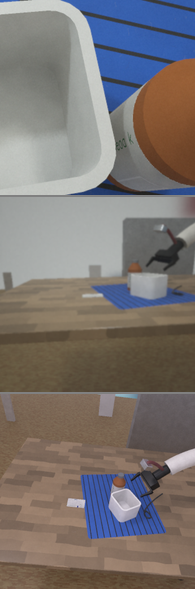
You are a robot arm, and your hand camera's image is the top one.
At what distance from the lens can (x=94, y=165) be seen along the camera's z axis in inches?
6.81

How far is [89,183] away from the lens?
0.164 metres

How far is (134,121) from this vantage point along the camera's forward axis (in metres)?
0.176

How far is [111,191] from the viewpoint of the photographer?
0.250 m

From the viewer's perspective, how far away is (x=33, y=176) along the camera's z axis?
0.771 feet

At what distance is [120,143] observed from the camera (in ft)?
0.648

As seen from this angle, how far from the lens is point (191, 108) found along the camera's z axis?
0.151 meters

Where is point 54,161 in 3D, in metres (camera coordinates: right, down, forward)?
(-0.031, 0.047, 0.242)

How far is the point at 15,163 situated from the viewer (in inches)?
9.23

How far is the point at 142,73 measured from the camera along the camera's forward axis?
0.937ft
